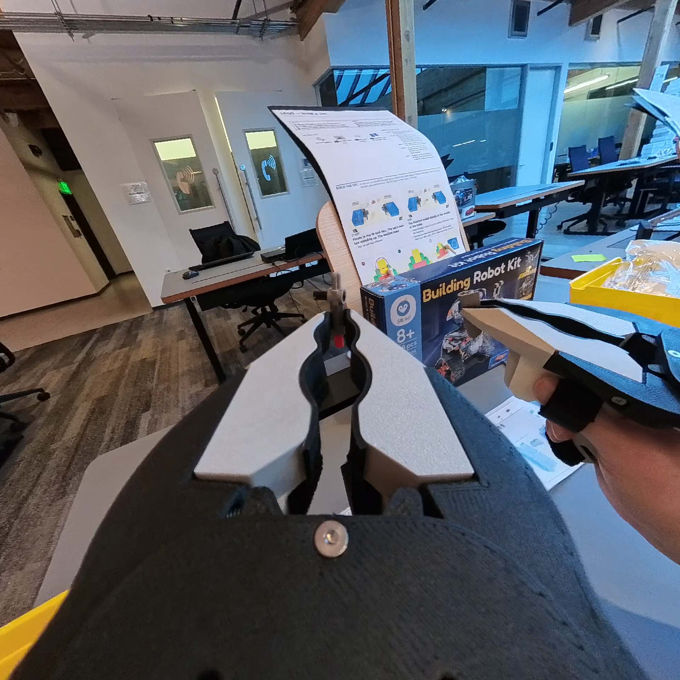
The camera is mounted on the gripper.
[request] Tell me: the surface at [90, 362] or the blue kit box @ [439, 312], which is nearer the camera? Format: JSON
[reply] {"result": "blue kit box @ [439, 312]"}
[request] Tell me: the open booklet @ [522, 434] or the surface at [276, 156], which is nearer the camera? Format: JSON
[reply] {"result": "open booklet @ [522, 434]"}
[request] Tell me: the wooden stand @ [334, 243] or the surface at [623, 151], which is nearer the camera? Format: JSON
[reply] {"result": "wooden stand @ [334, 243]"}
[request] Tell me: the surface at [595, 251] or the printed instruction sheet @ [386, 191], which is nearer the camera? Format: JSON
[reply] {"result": "printed instruction sheet @ [386, 191]"}
